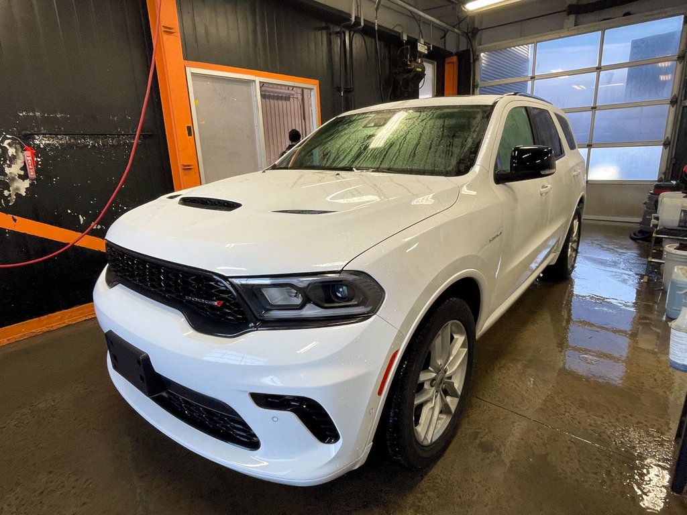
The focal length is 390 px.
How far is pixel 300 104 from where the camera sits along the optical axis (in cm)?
570

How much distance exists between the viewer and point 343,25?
601cm

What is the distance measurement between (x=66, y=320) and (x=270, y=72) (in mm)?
3674

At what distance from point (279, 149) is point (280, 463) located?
4960 millimetres

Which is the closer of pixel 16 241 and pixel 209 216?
pixel 209 216

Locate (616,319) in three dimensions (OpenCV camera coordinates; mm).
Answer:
(2105, 478, 3006)

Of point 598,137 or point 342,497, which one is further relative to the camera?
point 598,137

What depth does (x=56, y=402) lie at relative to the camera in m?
2.21

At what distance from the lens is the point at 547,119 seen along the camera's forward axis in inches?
120

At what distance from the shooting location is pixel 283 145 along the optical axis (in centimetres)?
562

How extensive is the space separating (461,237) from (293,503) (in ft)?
4.00

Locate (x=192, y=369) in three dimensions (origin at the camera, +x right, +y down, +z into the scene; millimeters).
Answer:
(-446, 331, 1150)

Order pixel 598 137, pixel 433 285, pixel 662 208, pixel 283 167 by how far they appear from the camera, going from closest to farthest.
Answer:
pixel 433 285 → pixel 283 167 → pixel 662 208 → pixel 598 137

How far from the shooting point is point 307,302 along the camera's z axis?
113cm

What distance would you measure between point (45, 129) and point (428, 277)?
11.4ft

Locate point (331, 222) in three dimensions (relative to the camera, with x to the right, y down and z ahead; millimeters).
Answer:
(-38, -112, 1271)

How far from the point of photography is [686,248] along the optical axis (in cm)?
334

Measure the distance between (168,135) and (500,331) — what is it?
3.62 m

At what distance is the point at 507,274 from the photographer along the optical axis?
2059 millimetres

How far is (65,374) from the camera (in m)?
2.50

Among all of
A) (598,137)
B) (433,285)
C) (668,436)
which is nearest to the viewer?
(433,285)

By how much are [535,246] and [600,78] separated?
274 inches

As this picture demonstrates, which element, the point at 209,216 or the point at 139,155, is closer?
the point at 209,216
